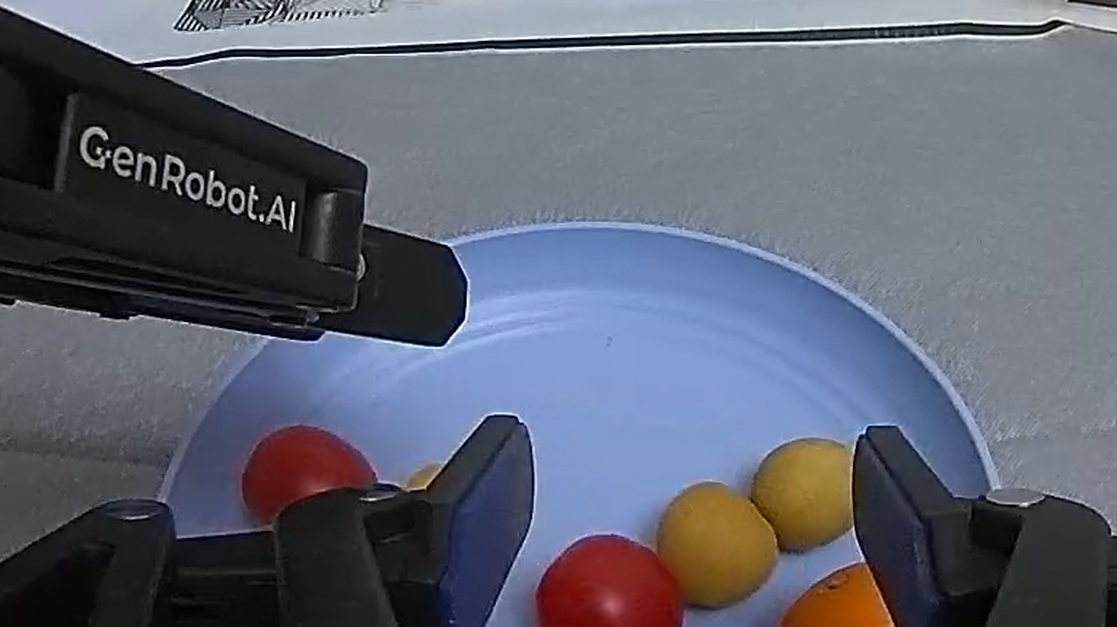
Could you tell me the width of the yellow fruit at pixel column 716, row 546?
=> approx. 24 mm
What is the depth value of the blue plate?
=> approx. 302 mm
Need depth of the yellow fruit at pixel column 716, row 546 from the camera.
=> approx. 235 mm
